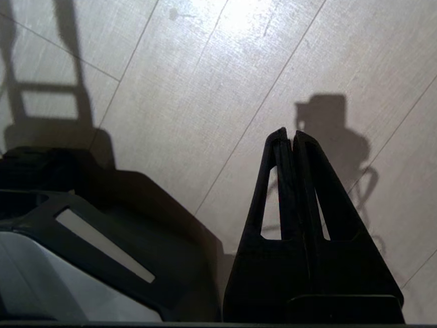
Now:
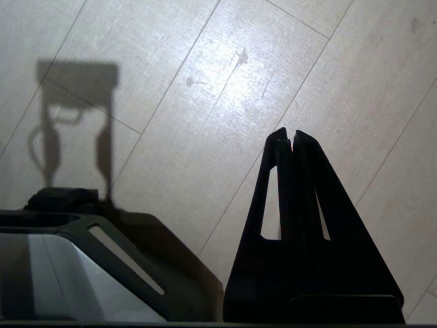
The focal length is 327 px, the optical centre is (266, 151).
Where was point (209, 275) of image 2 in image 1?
[208, 234]
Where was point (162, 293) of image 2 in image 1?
[150, 280]
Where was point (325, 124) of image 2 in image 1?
[341, 69]
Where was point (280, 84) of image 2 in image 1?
[287, 17]
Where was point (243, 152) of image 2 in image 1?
[242, 102]
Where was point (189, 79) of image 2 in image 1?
[172, 10]
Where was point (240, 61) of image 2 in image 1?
out of view
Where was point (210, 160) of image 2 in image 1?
[204, 112]
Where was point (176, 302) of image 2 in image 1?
[169, 285]
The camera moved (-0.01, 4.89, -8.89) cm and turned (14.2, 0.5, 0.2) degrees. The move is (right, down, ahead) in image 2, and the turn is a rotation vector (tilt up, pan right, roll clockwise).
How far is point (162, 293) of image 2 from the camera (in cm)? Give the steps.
Same point in image 1: (150, 280)
Lens distortion: small
Corrected for the turn = (150, 280) rotated by (-14.2, -0.5, -0.2) degrees = (130, 387)
Shift in y = 387 - 293 = 94 px
Pixels from centre = 387 - 151 = 236 px
Depth = (focal length * move down - pixels from centre * move ahead) / shift = (327 * 4.89 - 236 * (-8.89)) / 94 = (1599.03 - (-2098.04)) / 94 = 3697.07 / 94 = 39.3 cm
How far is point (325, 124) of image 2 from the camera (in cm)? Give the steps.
Same point in image 1: (341, 69)
Lens distortion: small
Corrected for the turn = (341, 69) rotated by (-14.2, -0.5, -0.2) degrees = (336, 152)
Shift in y = 152 - 124 = 28 px
Pixels from centre = 152 - 151 = 1 px
Depth = (focal length * move down - pixels from centre * move ahead) / shift = (327 * 4.89 - 1 * (-8.89)) / 28 = (1599.03 - (-8.89)) / 28 = 1607.92 / 28 = 57.4 cm
